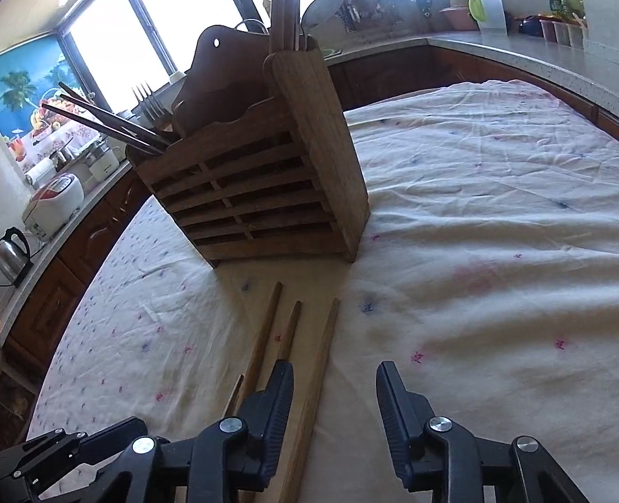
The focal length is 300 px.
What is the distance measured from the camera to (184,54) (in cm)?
161.2

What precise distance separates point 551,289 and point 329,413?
0.450ft

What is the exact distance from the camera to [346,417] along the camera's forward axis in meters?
0.124

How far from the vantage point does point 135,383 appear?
19.6cm

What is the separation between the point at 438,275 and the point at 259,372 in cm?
11.9

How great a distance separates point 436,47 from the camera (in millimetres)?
822

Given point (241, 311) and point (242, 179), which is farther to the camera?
point (241, 311)

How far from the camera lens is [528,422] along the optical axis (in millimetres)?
86

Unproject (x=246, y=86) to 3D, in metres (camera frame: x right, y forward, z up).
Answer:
(-0.047, 0.190, 0.120)

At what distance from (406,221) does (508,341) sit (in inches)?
4.54

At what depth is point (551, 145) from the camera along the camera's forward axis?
0.703 feet

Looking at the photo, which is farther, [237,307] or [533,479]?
[237,307]

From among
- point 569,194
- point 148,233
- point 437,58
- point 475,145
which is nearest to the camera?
point 569,194

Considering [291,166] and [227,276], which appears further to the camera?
[227,276]

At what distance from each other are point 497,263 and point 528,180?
10.3 cm

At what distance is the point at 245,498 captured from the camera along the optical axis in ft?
0.349

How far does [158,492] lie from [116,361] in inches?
9.13

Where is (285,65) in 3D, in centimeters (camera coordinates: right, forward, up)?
(-1.4, 13.1, 9.5)

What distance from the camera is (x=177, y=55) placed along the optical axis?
5.294ft

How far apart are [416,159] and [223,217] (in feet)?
0.610

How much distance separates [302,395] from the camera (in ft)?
0.465

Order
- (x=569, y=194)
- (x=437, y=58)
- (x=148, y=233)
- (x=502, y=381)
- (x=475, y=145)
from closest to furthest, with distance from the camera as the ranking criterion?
1. (x=502, y=381)
2. (x=569, y=194)
3. (x=475, y=145)
4. (x=148, y=233)
5. (x=437, y=58)

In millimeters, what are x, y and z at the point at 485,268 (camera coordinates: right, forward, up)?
(101, 152, -7)
